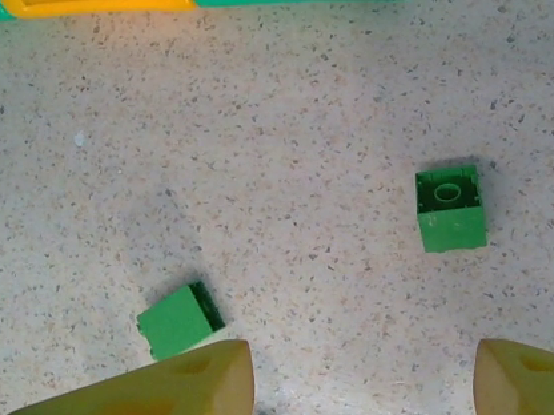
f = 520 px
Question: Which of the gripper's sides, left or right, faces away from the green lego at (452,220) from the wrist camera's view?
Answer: left

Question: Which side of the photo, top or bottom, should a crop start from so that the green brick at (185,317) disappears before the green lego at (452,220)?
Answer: bottom

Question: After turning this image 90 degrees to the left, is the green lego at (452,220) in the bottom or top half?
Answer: top

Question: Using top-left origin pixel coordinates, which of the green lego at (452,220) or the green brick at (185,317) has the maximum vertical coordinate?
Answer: the green brick

